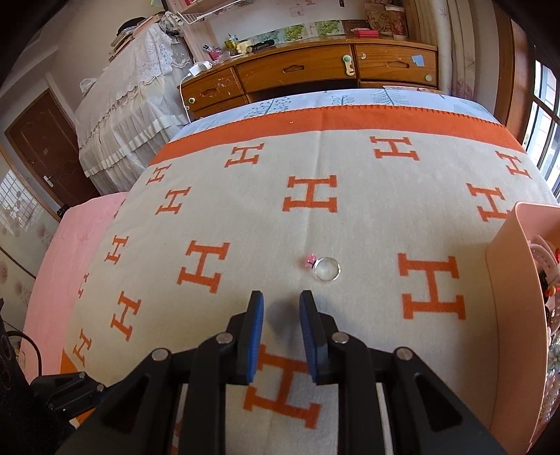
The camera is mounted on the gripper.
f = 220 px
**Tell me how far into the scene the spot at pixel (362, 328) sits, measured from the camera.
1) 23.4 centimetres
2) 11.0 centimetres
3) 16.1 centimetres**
2

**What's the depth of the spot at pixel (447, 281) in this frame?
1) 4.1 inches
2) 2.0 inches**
1

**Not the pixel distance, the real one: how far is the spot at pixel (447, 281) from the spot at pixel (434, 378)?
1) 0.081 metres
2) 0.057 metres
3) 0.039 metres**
1

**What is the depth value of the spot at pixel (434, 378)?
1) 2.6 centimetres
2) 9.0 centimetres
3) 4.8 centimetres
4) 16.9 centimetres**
3

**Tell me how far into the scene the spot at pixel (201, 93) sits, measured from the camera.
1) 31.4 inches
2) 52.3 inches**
1

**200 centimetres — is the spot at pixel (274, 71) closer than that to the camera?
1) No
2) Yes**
2

